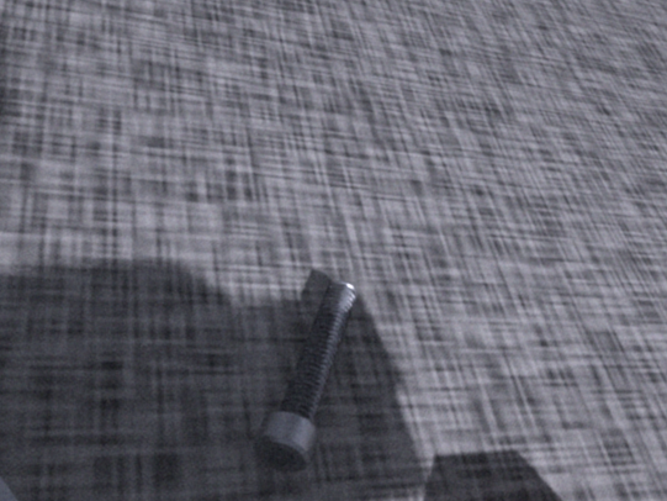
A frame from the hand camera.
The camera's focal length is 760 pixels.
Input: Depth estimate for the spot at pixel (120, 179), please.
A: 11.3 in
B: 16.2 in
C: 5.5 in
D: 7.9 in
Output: D
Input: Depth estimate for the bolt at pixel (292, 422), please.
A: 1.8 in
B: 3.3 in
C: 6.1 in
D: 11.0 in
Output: C
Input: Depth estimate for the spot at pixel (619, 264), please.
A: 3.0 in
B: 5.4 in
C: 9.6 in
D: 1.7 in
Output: C
